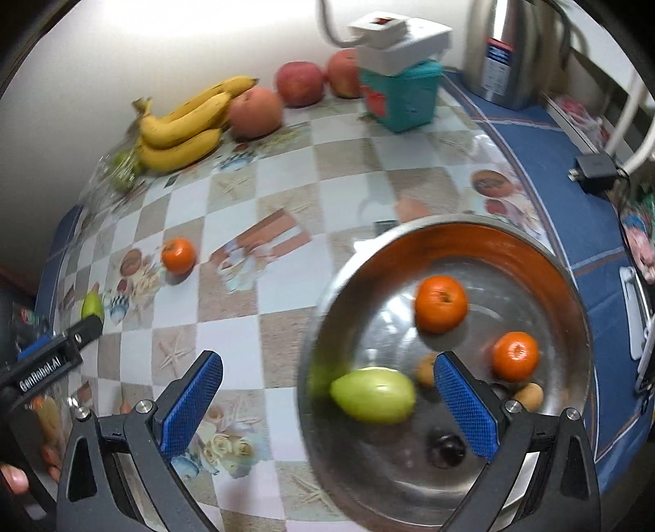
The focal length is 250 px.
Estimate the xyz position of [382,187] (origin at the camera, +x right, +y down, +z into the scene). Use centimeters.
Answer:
(5.3, -8.9, 22.3)

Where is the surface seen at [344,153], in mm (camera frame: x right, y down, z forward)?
(20, -140, 248)

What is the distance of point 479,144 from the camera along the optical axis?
22.7 centimetres

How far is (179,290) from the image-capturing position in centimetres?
22.9

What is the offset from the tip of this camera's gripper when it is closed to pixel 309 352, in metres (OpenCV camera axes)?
(-0.011, 0.009, 0.025)

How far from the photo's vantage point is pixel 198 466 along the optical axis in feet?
0.538

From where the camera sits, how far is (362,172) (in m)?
0.233

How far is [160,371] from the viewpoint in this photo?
20.3 cm

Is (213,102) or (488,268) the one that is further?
(213,102)

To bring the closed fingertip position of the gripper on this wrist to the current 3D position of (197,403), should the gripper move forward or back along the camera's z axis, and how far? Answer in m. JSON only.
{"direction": "back", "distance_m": 0.049}

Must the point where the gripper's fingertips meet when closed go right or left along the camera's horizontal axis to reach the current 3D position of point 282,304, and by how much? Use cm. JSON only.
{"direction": "left", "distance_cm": 3.7}

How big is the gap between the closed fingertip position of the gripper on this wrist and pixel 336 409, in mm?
60

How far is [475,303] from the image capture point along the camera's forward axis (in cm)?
17.4

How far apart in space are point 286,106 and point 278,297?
30.1 cm

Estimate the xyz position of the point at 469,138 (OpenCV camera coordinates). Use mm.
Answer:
(174, -174, 232)

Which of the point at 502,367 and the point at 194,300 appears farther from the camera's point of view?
the point at 194,300

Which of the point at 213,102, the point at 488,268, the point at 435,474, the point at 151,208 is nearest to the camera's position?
the point at 435,474

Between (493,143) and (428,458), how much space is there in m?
0.338

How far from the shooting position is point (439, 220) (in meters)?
0.168

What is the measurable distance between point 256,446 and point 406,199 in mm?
251

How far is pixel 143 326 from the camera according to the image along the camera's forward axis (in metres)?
0.225

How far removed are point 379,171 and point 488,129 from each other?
0.184 metres

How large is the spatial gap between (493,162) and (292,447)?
1.128 ft

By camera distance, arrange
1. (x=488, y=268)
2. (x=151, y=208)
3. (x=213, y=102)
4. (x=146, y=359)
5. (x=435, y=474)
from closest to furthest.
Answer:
(x=435, y=474) → (x=488, y=268) → (x=146, y=359) → (x=213, y=102) → (x=151, y=208)

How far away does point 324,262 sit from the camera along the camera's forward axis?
0.684 ft

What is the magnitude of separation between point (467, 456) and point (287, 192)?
287 millimetres

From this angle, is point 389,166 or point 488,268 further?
point 389,166
